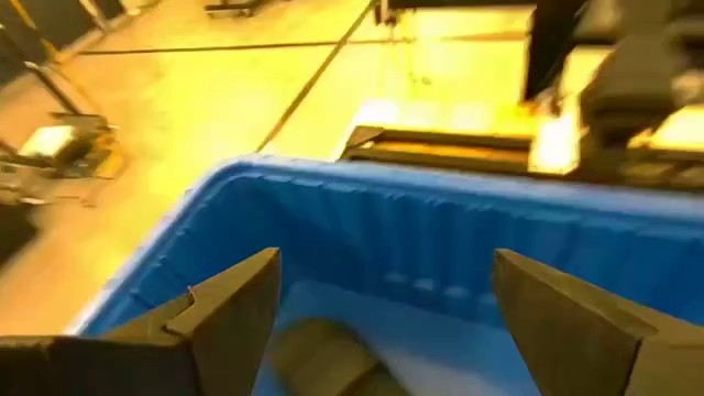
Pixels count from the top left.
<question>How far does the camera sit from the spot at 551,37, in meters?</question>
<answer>0.643 m</answer>
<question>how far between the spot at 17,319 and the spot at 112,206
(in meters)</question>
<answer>0.718 m</answer>
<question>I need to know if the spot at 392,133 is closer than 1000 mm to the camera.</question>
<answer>yes</answer>
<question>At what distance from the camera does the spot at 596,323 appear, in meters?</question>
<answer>0.066 m</answer>
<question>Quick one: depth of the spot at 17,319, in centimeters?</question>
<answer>170.5 cm</answer>
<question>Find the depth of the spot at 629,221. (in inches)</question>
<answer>8.7 in</answer>
